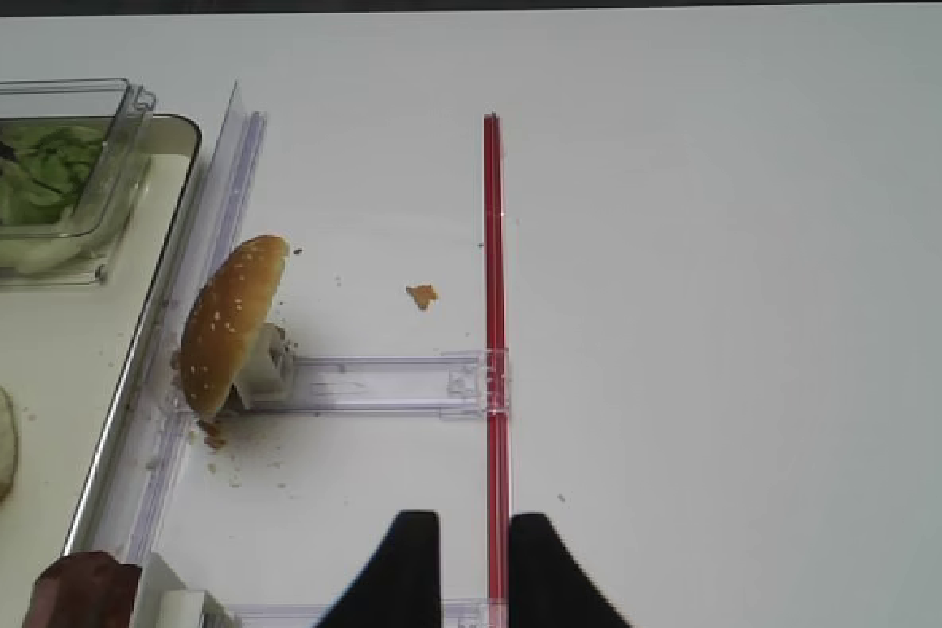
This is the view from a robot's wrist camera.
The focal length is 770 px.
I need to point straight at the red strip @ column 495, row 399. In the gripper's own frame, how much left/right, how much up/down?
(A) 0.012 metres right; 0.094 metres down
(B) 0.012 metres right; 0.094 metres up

(A)

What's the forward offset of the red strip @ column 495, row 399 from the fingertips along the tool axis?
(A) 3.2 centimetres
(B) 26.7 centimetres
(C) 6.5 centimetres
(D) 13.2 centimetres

(B)

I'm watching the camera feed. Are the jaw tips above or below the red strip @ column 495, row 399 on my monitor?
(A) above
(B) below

(B)

